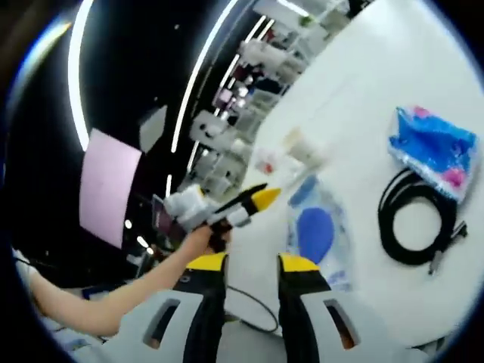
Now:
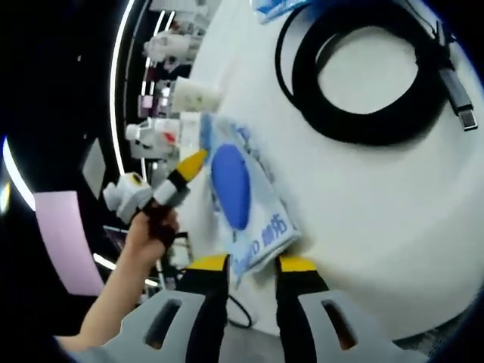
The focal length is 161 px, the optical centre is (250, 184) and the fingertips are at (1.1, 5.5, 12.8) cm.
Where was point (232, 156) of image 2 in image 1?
[326, 221]
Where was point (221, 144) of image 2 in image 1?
[319, 207]
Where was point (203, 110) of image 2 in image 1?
[306, 163]
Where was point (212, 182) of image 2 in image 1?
[298, 226]
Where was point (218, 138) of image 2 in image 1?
[317, 199]
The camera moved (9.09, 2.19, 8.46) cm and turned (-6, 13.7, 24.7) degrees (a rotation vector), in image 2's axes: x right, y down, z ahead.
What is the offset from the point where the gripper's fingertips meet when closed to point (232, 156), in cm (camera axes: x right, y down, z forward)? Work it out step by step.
In image 1: (326, 221)
Lens distortion: too large to triangulate
Depth by eye ≈ 16.4 cm
Right of the camera ≈ -1.8 cm
Down from the camera ≈ -3.0 cm
Offset = (right, down, depth) - fingertips = (-1.8, -3.0, 16.4) - (1.1, 5.5, 12.8) = (-2.9, -8.5, 3.6) cm
Between the fingers? no
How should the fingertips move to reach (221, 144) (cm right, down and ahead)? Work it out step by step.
In image 1: (319, 207)
Lens distortion: too large to triangulate
Depth by eye ≈ 19.4 cm
Right of the camera ≈ -3.5 cm
Down from the camera ≈ -5.0 cm
Offset = (right, down, depth) - fingertips = (-3.5, -5.0, 19.4) - (1.1, 5.5, 12.8) = (-4.6, -10.5, 6.6) cm
Between the fingers? no
